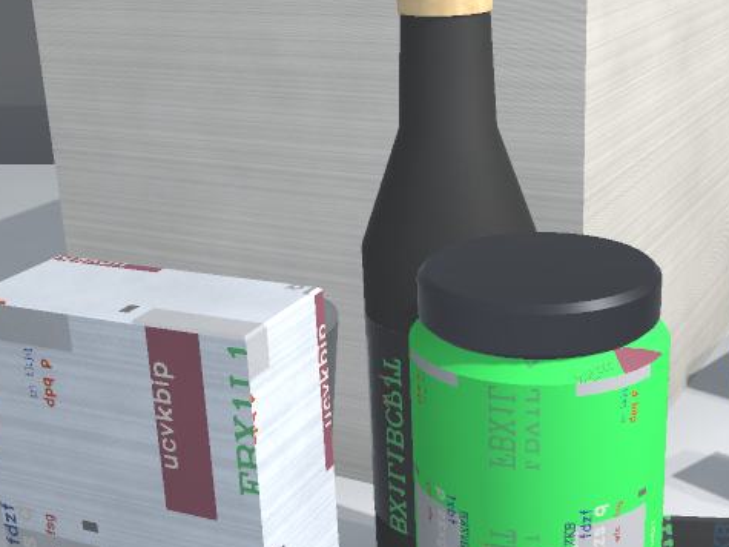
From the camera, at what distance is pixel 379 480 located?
426mm

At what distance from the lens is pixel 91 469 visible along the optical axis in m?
0.32

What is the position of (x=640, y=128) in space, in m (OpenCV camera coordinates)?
(0.113, -0.059, 0.498)

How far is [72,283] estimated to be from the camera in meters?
0.32

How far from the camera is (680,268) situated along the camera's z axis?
0.58 meters

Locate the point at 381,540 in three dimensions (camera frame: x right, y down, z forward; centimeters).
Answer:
(0.6, 9.6, 43.6)

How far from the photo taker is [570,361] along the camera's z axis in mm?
311

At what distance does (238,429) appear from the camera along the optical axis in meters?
0.29

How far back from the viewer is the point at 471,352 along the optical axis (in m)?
0.32

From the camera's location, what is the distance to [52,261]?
0.34 m

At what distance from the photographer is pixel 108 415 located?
307mm
